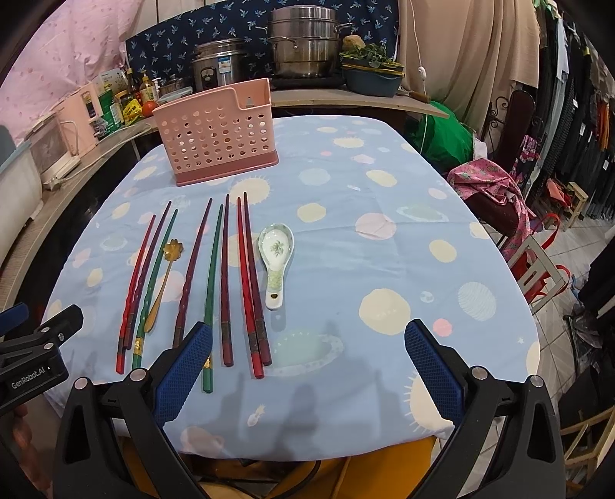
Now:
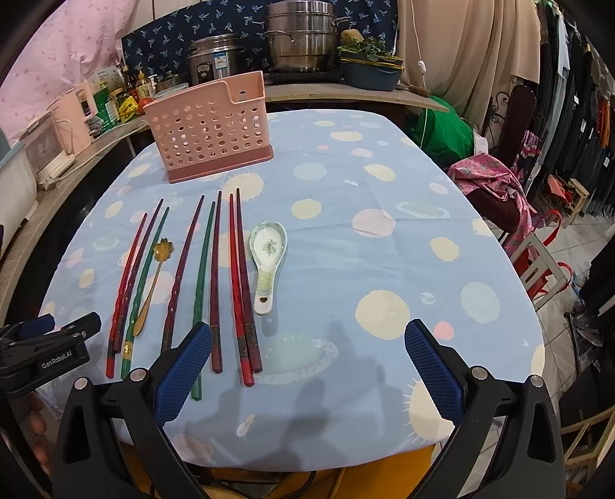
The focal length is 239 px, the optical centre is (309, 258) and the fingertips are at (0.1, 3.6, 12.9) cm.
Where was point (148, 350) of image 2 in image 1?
[159, 345]
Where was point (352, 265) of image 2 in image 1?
[356, 265]
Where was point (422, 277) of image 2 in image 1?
[422, 277]
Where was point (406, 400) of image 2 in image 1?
[407, 391]
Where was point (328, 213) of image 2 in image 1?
[333, 216]
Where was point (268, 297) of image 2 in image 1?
[278, 294]
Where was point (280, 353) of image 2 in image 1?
[288, 348]
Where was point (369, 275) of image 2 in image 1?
[372, 275]
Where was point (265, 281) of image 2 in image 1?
[274, 279]
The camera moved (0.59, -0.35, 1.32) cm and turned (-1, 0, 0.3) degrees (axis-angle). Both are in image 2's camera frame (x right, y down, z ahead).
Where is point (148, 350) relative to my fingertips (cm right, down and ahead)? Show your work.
Same point in image 1: (159, 345)
Lens distortion: too large to triangulate
Depth by eye ~ 16.9 cm
Right of the camera ~ -14.7 cm
Down from the camera ~ 8.4 cm
From the fingertips = (right, down, depth) - fingertips = (-14.7, 8.4, 16.9) - (0.1, 3.6, 12.9) = (-14.8, 4.8, 4.0) cm
Is that point where the fingertips would close? no
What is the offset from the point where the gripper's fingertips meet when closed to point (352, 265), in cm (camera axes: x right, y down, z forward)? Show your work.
Same point in image 1: (356, 265)
Lens distortion: small
Without the rotation = (356, 265) rotated by (1, 0, -0.3) degrees = (356, 261)
Shift in x = 356 - 352 = 4 px, too small to triangulate
Depth by eye ~ 22.2 cm
Right of the camera = (x - centre x) * depth / focal length = (352 - 309) * 22.2 / 239 = 4.0 cm
Down from the camera = (y - centre y) * depth / focal length = (265 - 258) * 22.2 / 239 = 0.7 cm
From the fingertips = (right, down, depth) - fingertips = (4.0, 0.7, 22.2) - (0.1, 3.6, 12.9) = (3.9, -2.9, 9.3) cm
Is that point where the fingertips would close? no
